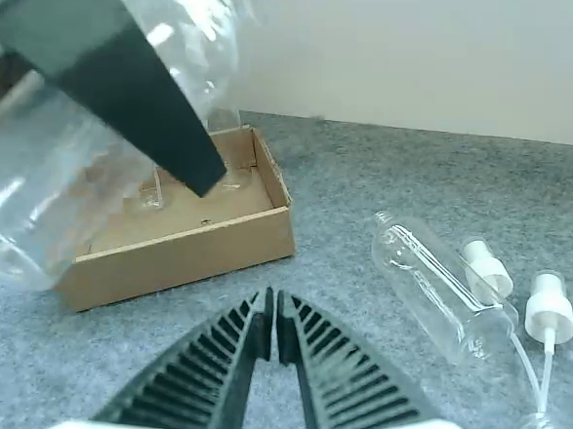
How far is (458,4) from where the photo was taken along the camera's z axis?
0.369 metres

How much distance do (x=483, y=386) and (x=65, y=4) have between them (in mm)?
226

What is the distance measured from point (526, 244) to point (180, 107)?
268 millimetres

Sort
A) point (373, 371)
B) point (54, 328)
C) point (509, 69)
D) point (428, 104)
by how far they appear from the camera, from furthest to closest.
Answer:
point (428, 104) > point (509, 69) > point (54, 328) > point (373, 371)

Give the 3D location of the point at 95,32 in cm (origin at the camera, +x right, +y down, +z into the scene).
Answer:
(-3.7, -3.5, 8.6)

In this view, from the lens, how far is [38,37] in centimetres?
8.2

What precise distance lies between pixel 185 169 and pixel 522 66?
363mm

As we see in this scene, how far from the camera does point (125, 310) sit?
0.946 feet

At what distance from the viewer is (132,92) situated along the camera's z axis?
0.095 meters

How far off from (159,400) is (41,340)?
0.765ft

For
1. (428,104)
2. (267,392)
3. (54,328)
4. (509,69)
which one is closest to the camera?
(267,392)

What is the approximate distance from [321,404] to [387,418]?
13 millimetres

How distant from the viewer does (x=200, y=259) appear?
0.950ft

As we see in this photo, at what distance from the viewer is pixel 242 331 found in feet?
0.356

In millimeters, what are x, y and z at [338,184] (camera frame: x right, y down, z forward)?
(45, -26, 380)

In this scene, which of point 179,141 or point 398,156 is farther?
point 398,156

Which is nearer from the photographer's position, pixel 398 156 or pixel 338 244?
pixel 338 244

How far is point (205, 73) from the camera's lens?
0.131 m

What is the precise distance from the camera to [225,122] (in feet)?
1.263

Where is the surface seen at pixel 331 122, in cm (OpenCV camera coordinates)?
(4.9, -10.1, 48.1)

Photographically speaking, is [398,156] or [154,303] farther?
[398,156]

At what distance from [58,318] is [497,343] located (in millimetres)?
265

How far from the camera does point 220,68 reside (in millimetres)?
134
